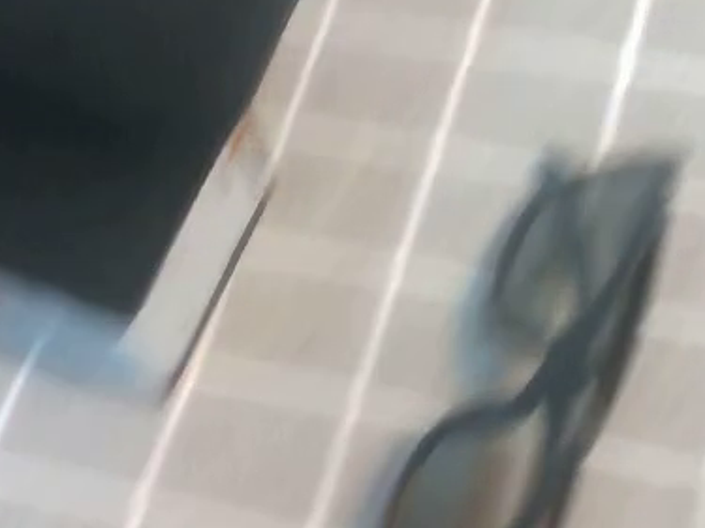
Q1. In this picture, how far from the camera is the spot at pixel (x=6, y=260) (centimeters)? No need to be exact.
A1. I'd estimate 30 centimetres.

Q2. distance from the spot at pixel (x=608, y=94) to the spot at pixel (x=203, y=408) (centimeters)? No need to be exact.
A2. ~15 centimetres

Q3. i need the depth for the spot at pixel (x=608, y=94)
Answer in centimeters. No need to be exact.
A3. I'd estimate 35 centimetres.

